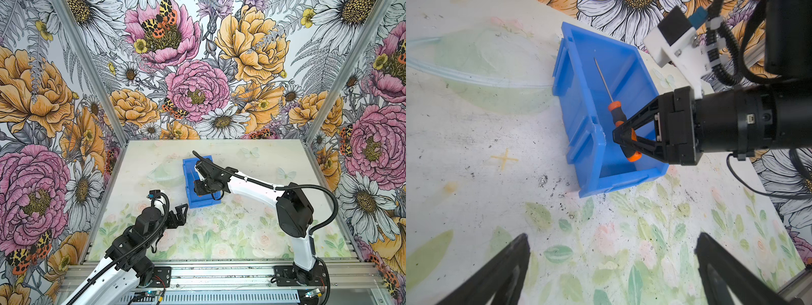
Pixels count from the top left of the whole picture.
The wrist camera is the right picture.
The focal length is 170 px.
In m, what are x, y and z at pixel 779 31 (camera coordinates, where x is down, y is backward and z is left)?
(-0.075, -0.108, -0.114)

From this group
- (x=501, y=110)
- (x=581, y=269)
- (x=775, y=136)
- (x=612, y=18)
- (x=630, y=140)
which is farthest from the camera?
(x=612, y=18)

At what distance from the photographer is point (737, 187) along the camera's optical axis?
0.506 meters

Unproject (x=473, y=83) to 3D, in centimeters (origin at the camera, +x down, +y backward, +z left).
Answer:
(-10.3, -27.7, 21.6)

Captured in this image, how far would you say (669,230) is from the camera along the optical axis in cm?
32.5

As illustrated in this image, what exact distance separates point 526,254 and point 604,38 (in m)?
0.318

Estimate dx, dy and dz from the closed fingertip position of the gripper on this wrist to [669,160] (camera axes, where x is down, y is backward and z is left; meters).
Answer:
(-0.041, -0.074, -0.059)

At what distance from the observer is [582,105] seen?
21.8 cm

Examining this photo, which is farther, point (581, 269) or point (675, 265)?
point (675, 265)

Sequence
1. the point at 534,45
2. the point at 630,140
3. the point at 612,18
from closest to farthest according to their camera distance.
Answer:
the point at 630,140
the point at 534,45
the point at 612,18

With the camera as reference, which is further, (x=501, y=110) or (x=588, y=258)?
(x=501, y=110)

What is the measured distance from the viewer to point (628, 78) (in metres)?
0.354

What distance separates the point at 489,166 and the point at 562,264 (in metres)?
0.155

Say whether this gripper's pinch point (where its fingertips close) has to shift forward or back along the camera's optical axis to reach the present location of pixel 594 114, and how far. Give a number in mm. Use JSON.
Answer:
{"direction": "forward", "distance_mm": 115}

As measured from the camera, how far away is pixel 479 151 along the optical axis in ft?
0.788

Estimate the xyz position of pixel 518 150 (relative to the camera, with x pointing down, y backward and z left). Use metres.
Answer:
(-0.003, -0.263, 0.136)

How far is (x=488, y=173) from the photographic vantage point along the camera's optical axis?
234mm

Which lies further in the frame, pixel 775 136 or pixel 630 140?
pixel 630 140

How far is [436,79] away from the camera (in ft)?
0.834

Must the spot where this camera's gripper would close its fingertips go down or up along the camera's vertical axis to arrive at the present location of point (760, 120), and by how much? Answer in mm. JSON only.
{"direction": "up", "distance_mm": 73}

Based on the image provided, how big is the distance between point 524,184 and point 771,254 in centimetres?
61.4

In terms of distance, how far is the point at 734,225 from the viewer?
42.1cm

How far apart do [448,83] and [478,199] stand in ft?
0.569

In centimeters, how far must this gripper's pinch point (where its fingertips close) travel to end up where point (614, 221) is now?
19.6

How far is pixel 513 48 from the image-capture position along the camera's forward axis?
34.3cm

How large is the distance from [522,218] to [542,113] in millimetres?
165

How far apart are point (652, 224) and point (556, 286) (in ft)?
0.577
